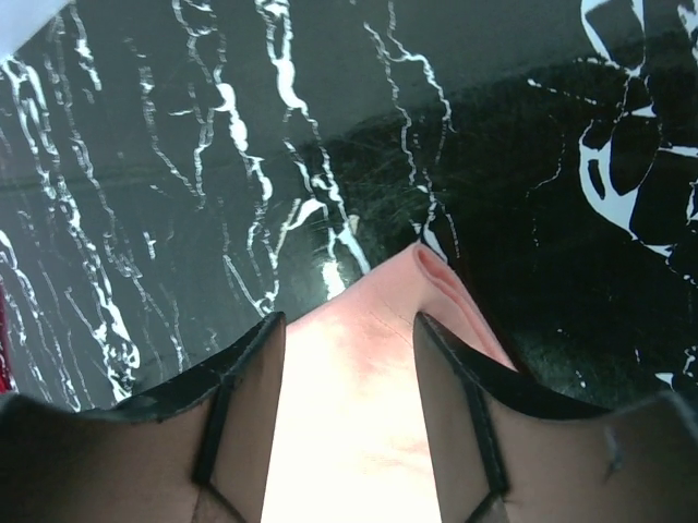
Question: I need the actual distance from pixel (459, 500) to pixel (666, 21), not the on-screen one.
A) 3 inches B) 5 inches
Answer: B

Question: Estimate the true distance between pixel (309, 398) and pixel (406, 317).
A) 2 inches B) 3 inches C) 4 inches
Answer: B

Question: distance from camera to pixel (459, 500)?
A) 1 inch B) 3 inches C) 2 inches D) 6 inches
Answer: B

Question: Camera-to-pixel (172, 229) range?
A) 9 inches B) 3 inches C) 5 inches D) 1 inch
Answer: A

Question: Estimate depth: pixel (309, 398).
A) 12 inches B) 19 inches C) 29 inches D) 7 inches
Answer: D

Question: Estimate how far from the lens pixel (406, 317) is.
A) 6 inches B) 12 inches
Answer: A

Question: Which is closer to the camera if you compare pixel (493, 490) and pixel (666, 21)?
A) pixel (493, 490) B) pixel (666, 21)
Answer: A

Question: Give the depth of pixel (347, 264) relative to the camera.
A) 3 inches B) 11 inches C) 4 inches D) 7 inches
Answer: D

